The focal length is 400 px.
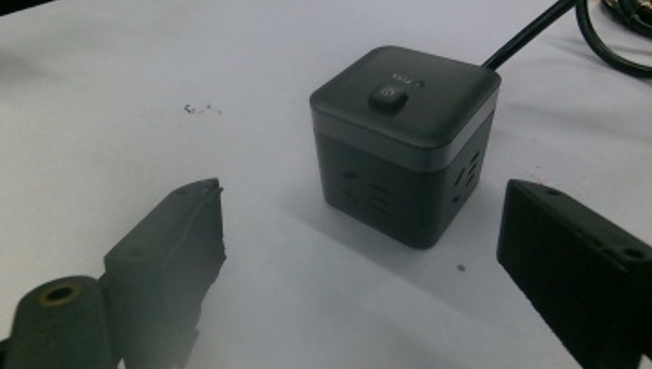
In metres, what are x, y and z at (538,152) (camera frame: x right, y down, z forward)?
(0.110, -0.016, 0.203)

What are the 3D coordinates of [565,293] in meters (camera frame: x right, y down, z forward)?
(0.045, 0.021, 0.074)

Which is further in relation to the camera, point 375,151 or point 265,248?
point 265,248

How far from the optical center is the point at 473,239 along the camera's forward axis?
169 millimetres

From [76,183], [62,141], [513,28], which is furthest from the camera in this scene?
[513,28]

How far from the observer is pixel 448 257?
0.16 m

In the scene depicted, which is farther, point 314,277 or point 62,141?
point 62,141

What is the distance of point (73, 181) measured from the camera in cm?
22.3

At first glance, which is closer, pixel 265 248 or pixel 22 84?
pixel 265 248

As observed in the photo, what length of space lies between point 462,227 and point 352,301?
6.0cm

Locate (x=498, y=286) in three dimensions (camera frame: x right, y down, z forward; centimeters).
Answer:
(6.7, 3.9, 15.2)

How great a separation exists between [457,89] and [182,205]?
10.9cm

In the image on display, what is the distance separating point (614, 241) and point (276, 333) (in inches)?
4.54

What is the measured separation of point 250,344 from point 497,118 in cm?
17.8

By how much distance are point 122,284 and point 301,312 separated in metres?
0.10

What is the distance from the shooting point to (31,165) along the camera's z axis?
23.7 cm

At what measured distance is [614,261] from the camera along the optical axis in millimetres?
63

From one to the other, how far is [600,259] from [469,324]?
87 millimetres

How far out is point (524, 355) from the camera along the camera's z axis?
0.439ft

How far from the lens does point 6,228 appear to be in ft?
0.66

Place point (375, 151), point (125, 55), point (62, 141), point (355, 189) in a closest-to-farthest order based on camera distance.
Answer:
point (375, 151)
point (355, 189)
point (62, 141)
point (125, 55)

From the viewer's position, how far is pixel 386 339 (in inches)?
5.60

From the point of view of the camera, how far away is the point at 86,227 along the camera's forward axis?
0.20 m
